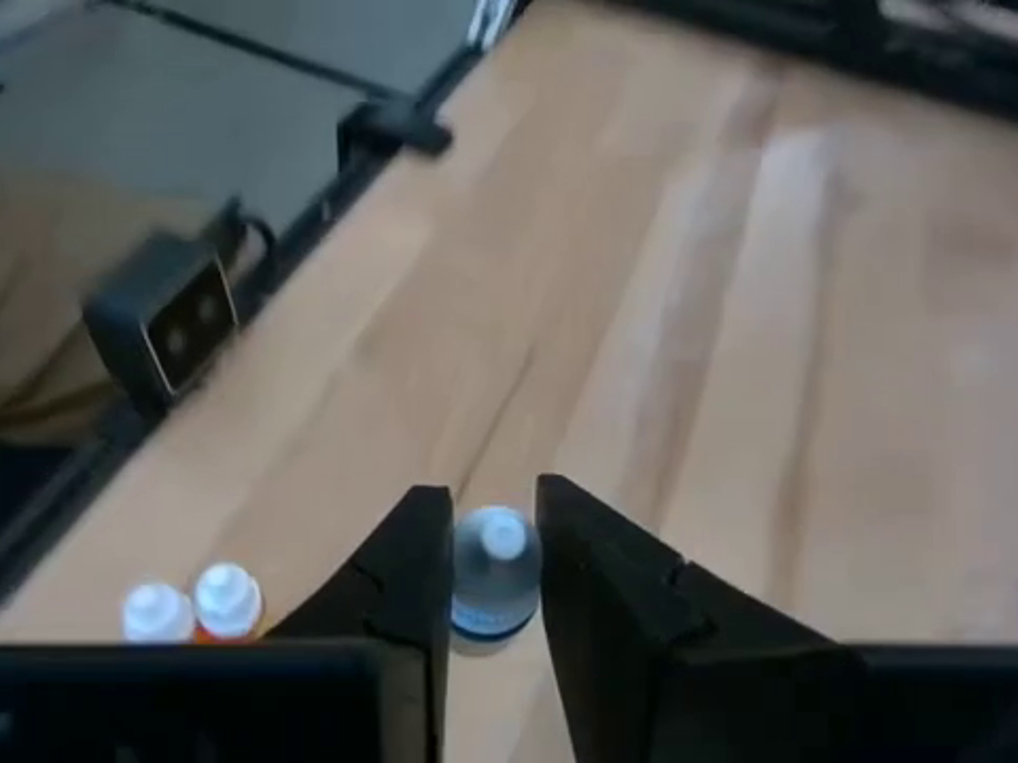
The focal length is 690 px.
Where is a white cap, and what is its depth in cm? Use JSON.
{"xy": [225, 596], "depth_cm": 18.1}
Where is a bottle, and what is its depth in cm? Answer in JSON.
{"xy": [495, 594], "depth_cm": 9.6}
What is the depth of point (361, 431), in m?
0.265
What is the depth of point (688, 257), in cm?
34.2
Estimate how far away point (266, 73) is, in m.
1.860
